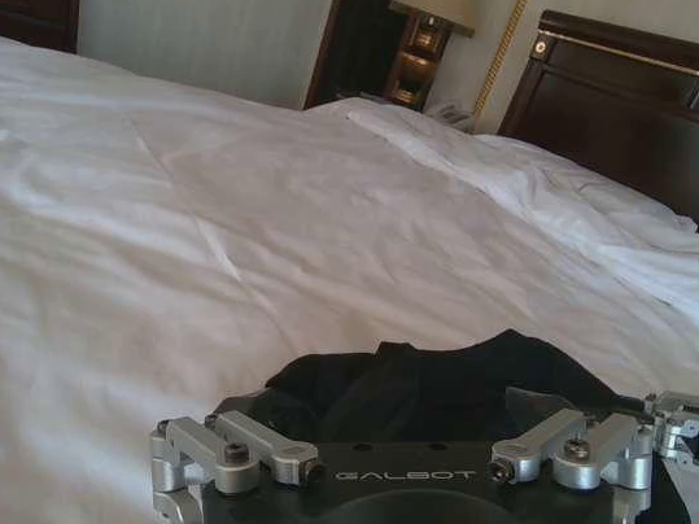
For this image, determine the depth of the point at [555, 213].
114.5 centimeters, roughly.
Taking depth into account, what's the distance between the point at [580, 123] and the point at [61, 46]?
Roughly 231.1 centimeters in a straight line.
Depth estimate for the point at [61, 46], please.
Estimated at 238.6 centimeters.
